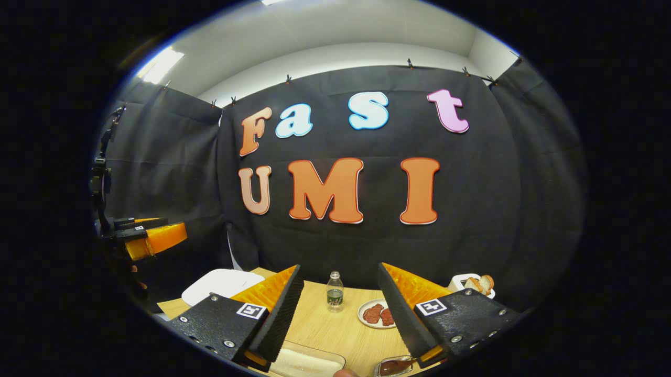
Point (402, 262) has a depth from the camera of 25.6 inches.
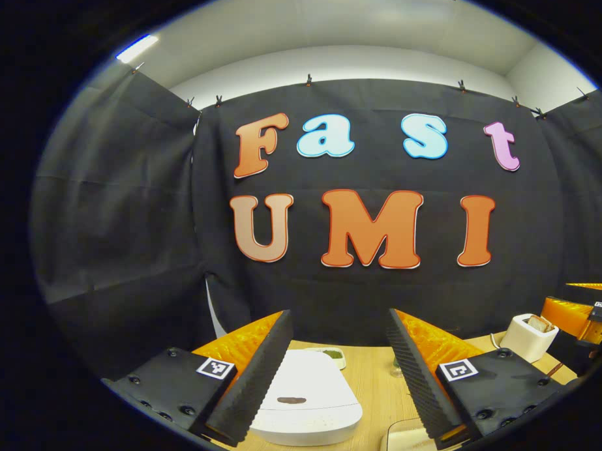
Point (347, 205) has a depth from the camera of 28.2 inches.
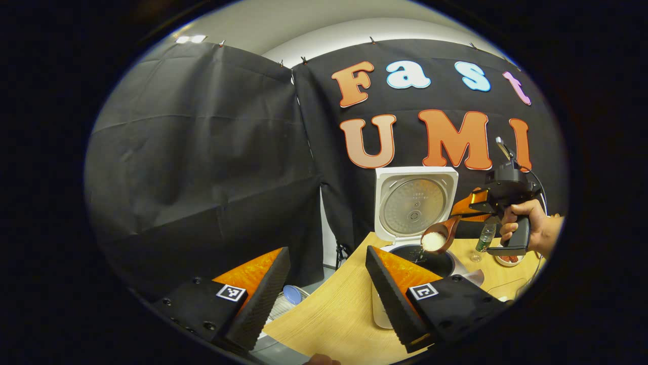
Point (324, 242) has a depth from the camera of 51.4 inches.
